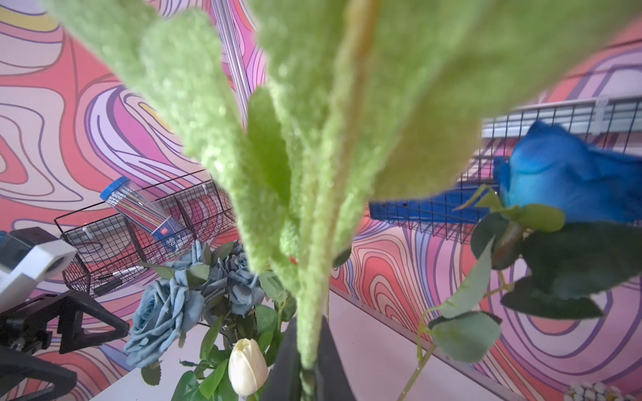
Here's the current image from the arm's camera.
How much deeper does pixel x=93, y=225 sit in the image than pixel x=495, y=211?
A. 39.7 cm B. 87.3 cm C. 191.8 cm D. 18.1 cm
A
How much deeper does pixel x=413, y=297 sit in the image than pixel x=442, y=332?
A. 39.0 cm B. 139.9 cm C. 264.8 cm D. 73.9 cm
A
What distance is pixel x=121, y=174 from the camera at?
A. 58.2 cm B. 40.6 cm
A
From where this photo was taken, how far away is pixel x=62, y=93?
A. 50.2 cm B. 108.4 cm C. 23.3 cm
A
